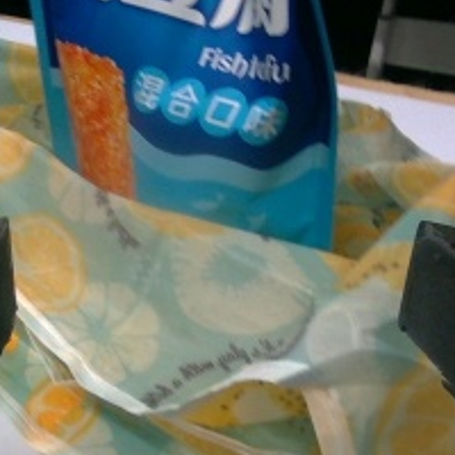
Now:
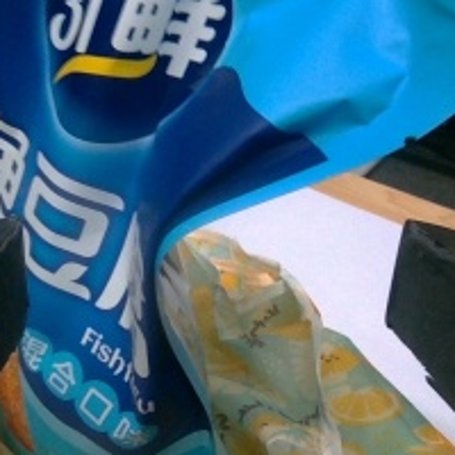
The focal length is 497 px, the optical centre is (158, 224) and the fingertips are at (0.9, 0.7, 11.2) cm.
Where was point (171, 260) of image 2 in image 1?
out of view
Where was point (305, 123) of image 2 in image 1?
out of view
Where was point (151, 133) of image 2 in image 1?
out of view
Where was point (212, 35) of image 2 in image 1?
out of view
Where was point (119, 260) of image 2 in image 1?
out of view
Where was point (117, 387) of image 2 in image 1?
[242, 87]
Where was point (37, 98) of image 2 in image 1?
out of view
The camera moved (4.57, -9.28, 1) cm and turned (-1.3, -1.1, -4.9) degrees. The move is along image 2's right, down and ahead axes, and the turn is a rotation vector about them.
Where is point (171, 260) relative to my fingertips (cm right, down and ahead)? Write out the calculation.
Match in image 1: out of view, so can't triangulate
Depth by eye: about 13.2 cm
Right of the camera = (x - centre x) * depth / focal length = (171 - 158) * 13.2 / 497 = 0.3 cm
Down from the camera = (y - centre y) * depth / focal length = (260 - 224) * 13.2 / 497 = 1.0 cm
Offset = (right, down, depth) - fingertips = (0.3, 1.0, 13.2) - (0.9, 0.7, 11.2) = (-0.6, 0.3, 2.0) cm
Between the fingers? no
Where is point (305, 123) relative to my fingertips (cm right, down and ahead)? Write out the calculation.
Match in image 1: out of view, so can't triangulate
Depth by eye: about 9.8 cm
Right of the camera = (x - centre x) * depth / focal length = (305 - 158) * 9.8 / 497 = 2.9 cm
Down from the camera = (y - centre y) * depth / focal length = (123 - 224) * 9.8 / 497 = -2.0 cm
Offset = (right, down, depth) - fingertips = (2.9, -2.0, 9.8) - (0.9, 0.7, 11.2) = (2.0, -2.7, -1.4) cm
Between the fingers? no
